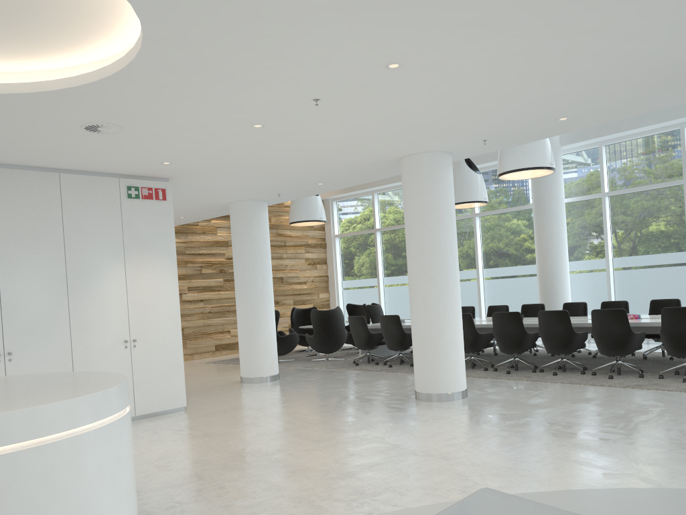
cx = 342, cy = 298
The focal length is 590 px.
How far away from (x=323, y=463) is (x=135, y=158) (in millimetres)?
4081

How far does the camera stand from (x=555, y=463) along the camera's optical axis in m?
4.62

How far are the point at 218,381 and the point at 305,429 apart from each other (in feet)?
15.0

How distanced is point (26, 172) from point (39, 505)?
5.11 meters

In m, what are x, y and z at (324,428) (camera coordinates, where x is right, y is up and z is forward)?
(-0.20, -1.38, 6.34)

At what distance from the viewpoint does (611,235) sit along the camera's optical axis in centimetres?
1276

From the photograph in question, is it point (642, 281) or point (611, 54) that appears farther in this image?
point (642, 281)

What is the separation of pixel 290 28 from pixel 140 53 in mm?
1049

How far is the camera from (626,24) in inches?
157

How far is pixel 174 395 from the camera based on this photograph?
25.7ft

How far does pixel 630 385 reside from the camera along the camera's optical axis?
751 centimetres

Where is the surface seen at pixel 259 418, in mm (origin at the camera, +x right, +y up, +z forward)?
(-992, -1427, 7066)

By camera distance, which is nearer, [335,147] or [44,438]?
[44,438]

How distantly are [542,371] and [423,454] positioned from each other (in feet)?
15.3

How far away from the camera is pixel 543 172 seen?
9.24 m

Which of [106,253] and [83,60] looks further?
[106,253]

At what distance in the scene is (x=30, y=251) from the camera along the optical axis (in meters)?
6.71

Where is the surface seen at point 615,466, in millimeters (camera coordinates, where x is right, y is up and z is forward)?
(2036, -1252, 4441)

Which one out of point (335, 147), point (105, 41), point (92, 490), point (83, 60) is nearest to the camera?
point (92, 490)

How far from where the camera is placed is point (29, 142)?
5831 mm

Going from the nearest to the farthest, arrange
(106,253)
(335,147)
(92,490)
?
(92,490)
(335,147)
(106,253)

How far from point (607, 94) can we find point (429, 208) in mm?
2429

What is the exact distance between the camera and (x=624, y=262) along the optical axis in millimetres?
12596
